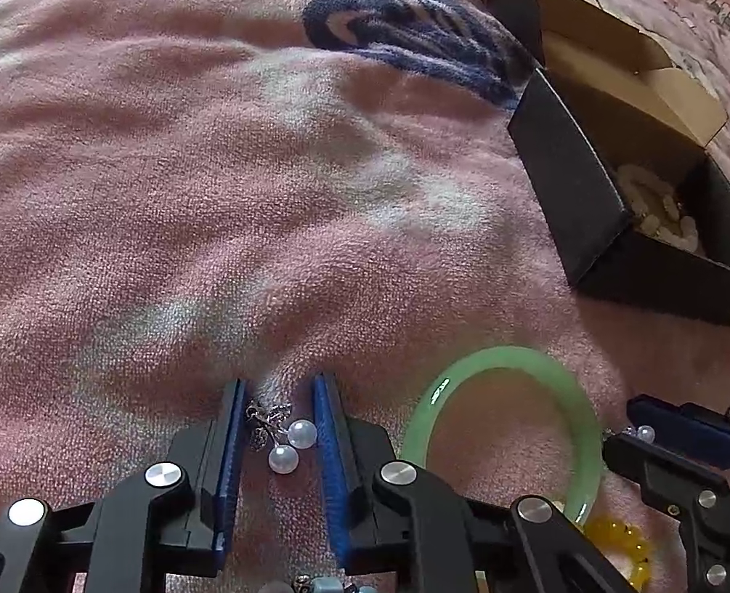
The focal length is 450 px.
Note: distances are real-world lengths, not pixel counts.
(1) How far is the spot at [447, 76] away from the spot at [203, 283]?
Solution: 160 mm
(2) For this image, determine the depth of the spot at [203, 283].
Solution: 125 mm
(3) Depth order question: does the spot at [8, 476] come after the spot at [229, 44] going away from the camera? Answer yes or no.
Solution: no
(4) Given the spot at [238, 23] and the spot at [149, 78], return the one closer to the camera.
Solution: the spot at [149, 78]
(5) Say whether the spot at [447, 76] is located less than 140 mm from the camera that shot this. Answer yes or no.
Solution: no
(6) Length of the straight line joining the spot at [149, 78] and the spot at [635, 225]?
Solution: 196 mm
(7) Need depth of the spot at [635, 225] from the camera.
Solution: 132 mm
